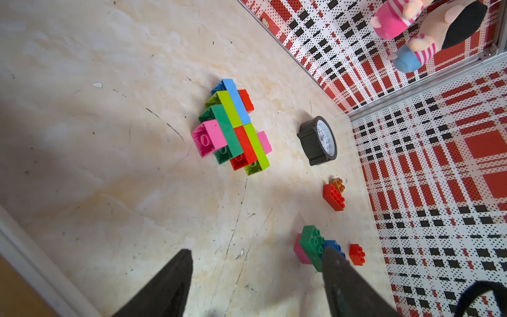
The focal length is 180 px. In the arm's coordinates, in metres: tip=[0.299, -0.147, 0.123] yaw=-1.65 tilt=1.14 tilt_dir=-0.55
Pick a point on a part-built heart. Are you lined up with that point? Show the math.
Part-built heart: pixel (233, 125)
Where the gripper would land, going straight down: (172, 256)
Error right in the picture: about 0.034 m
Error up in the picture: about 0.138 m
Picture right, in the arm's axes = (cos(yaw), sin(yaw)) = (cos(-1.65), sin(-1.65)) = (-0.079, -0.997)
Picture up, in the arm's axes = (-sin(yaw), cos(yaw)) = (0.997, -0.079)
Move = error right * picture right + error up * picture up = 0.034 * (-0.079, -0.997) + 0.138 * (0.997, -0.079) = (0.135, -0.045) m
Goal = tip + move = (0.299, -0.147) + (0.135, -0.045) = (0.434, -0.192) m
Length of the move = sqrt(0.135^2 + (-0.045)^2) = 0.142 m
Lined up (within 0.02 m)? 0.142 >= 0.02, so no
